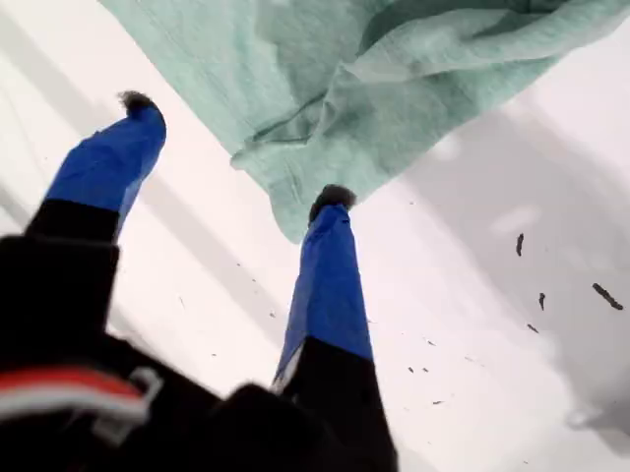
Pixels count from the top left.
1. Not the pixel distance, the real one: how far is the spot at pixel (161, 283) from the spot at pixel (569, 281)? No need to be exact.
270 millimeters
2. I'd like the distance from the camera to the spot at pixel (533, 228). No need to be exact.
211 millimeters
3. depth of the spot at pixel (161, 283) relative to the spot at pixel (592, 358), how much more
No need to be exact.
134 millimeters
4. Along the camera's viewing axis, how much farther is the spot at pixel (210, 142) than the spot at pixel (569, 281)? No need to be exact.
54 millimeters
